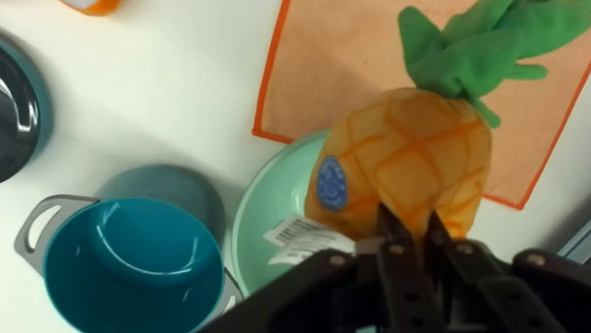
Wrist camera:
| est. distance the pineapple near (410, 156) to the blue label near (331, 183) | 35 mm |
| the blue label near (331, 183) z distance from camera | 172 mm |
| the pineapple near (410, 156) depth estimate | 153 mm |
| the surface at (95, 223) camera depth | 352 mm |
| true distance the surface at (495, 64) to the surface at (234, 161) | 238 mm |
